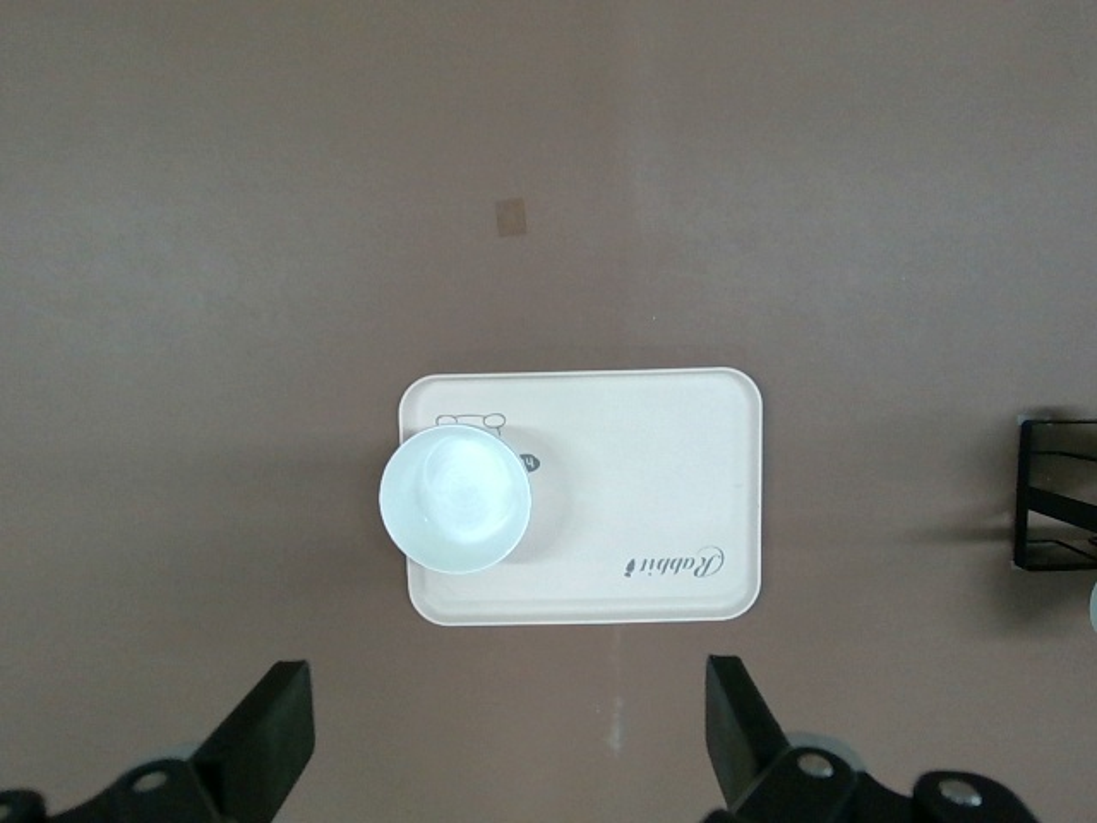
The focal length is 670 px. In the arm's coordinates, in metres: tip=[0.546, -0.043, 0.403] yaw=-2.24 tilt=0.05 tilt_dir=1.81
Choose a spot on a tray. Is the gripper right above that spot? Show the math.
Tray: at (641, 458)
Spot straight below the gripper: (557, 429)
Error right in the picture ≈ 0.072 m
Error up in the picture ≈ -0.026 m
Picture right, in the arm's axes = (cos(yaw), sin(yaw)) = (cos(-2.24), sin(-2.24)) = (-0.620, -0.784)
Picture up, in the arm's axes = (-sin(yaw), cos(yaw)) = (0.784, -0.620)
Move = error right * picture right + error up * picture up = 0.072 * (-0.620, -0.784) + (-0.026) * (0.784, -0.620) = (-0.065, -0.040) m
Goal = tip + move = (0.546, -0.043) + (-0.065, -0.040) = (0.481, -0.083) m
Length of the move = sqrt((-0.065)^2 + (-0.040)^2) = 0.076 m
Lined up (within 0.02 m)? 0.076 >= 0.02, so no
